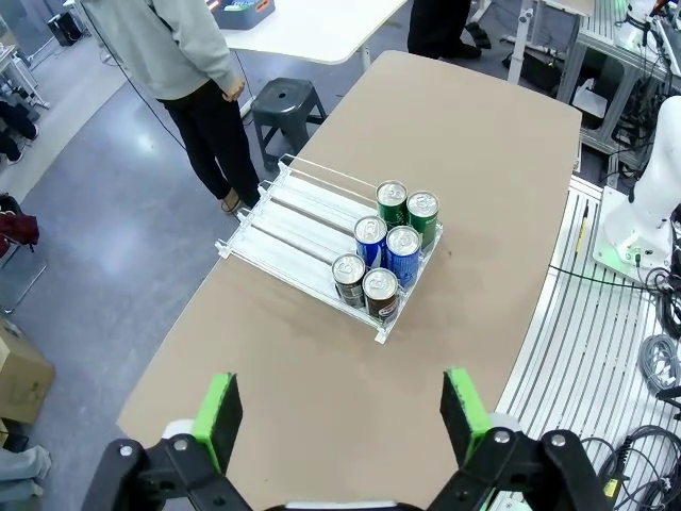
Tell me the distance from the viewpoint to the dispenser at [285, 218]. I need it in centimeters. 77.9
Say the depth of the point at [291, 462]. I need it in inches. 22.4
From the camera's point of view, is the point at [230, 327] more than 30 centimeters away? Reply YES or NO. YES
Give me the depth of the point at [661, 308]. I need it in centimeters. 69.7
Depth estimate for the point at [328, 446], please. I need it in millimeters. 576
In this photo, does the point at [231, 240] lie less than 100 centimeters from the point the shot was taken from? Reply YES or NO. YES
